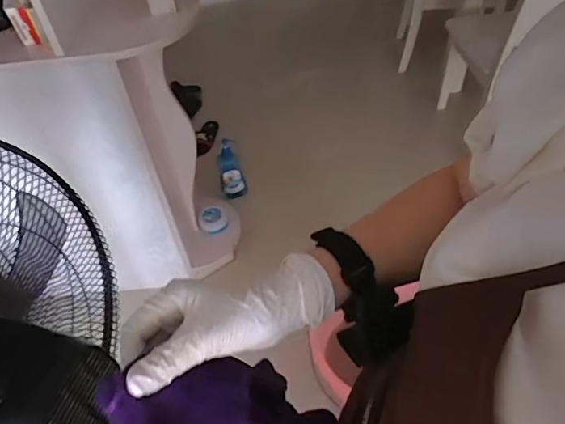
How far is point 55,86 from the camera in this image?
3.324ft

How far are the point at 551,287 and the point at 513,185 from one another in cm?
6.7

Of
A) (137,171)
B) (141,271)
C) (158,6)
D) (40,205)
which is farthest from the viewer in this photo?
(141,271)

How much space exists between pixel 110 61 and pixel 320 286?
2.841 ft

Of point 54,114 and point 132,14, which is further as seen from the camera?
point 132,14

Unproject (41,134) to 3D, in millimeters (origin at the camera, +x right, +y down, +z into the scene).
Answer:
(-581, -187, 1090)

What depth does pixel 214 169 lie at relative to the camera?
1.799m

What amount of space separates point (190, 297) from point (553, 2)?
1.358 meters

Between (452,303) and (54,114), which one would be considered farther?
(54,114)

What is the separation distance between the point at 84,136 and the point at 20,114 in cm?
14.8

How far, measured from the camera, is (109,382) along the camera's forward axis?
28.9 cm

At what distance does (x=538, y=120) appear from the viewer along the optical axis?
0.728 ft

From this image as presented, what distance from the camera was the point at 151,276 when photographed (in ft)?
5.007

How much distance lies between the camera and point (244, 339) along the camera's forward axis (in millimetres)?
326

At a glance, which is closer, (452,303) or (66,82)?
(452,303)

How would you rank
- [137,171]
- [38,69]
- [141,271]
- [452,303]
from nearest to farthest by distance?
[452,303] < [38,69] < [137,171] < [141,271]

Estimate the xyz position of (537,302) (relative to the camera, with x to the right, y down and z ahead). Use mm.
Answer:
(110, 38, 206)

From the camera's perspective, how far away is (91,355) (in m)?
0.394

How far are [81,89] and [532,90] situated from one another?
1025mm

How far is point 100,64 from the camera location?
3.278 feet

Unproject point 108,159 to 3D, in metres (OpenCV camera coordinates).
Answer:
(-0.458, -0.140, 1.199)

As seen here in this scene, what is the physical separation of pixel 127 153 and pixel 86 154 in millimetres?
100

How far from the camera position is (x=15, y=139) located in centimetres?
107.9
